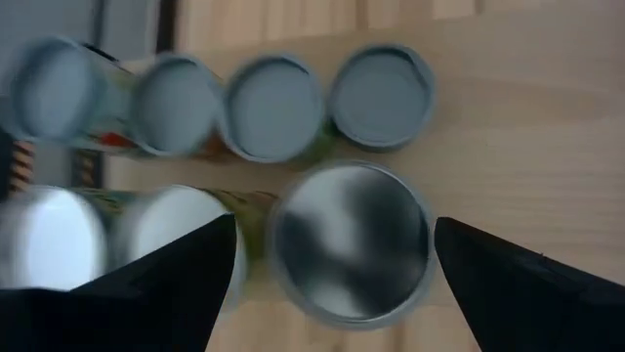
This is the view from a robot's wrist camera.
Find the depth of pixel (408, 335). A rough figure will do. It's about 9 in away.
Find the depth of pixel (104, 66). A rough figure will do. It's about 7 in away.
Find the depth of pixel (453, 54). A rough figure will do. It's about 9 in away.
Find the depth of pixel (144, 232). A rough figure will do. It's about 6 in away.
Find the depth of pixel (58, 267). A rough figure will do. It's about 6 in away.
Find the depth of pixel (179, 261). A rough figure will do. It's about 3 in away.
